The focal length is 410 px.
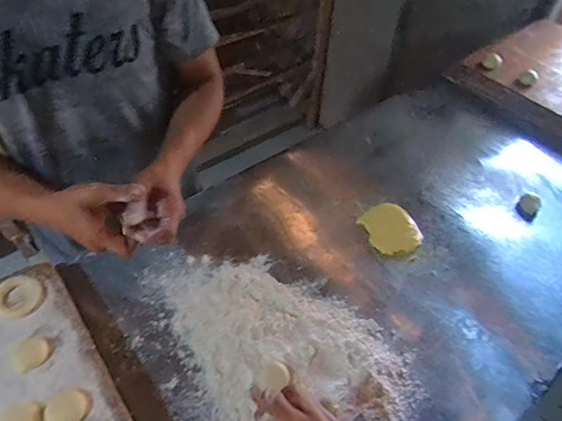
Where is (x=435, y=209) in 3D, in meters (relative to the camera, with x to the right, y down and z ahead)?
(0.303, -0.003, 0.804)

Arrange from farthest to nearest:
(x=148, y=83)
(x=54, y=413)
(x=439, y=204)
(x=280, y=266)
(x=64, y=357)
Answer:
(x=439, y=204), (x=280, y=266), (x=148, y=83), (x=64, y=357), (x=54, y=413)

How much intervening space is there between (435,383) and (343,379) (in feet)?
0.452

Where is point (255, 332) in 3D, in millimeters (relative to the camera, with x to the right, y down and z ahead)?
(-37, 181, 607)

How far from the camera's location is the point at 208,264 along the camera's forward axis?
70.9 centimetres

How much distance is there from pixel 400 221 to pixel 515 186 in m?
0.296

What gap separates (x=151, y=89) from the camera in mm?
645

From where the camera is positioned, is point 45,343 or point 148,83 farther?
point 148,83

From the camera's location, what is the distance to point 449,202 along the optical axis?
0.823 m

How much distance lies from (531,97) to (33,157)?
3.661 ft

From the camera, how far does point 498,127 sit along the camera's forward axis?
1.009 meters

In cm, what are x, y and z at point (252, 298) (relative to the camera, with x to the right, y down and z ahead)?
(-4.5, 14.2, 65.9)

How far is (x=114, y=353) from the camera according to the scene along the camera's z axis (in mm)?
612

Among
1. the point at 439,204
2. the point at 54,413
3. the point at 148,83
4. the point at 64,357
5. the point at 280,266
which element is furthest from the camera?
the point at 439,204

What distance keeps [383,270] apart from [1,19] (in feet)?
2.191

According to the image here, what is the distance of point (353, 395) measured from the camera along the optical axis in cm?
57.6

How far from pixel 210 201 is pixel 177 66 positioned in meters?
0.283

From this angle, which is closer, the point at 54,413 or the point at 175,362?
the point at 54,413

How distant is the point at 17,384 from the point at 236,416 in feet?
0.940

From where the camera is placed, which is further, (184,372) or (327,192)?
(327,192)

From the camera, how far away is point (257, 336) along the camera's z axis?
23.80 inches

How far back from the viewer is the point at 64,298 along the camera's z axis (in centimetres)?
61.4

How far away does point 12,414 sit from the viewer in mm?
506
